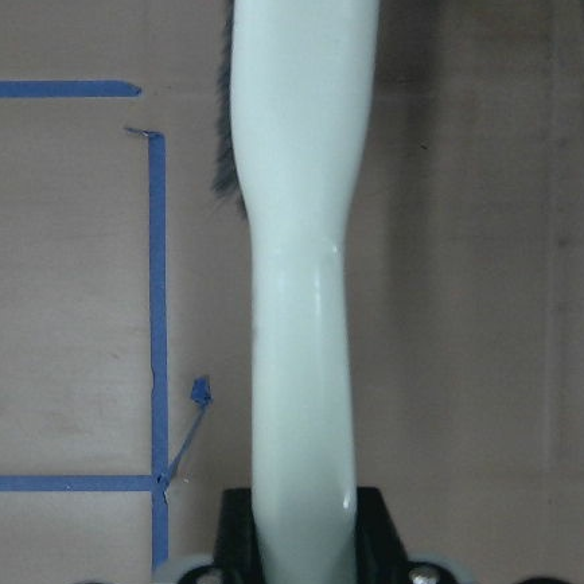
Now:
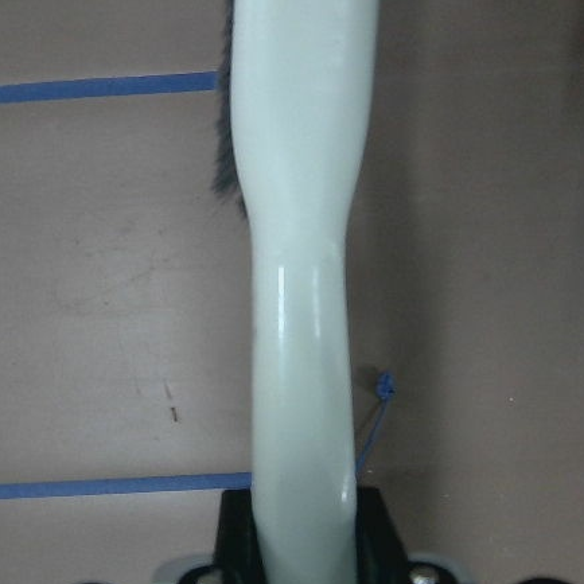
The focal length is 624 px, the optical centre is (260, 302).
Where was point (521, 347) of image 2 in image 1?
hidden
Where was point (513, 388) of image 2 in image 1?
hidden
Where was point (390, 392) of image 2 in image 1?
[208, 399]
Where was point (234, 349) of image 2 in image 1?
[57, 348]
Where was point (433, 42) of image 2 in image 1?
hidden
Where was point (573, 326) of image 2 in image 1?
[385, 343]
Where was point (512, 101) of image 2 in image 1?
hidden
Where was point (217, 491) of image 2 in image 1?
[31, 493]
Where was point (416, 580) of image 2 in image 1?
on the gripper
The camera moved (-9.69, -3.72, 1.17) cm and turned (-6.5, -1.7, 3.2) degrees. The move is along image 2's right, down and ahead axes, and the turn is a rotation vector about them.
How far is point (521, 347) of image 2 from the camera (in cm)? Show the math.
In image 1: hidden, so can't triangulate
Depth by eye ~ 37.1 cm
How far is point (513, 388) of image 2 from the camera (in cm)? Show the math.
In image 1: hidden, so can't triangulate
Depth by eye ~ 37.4 cm
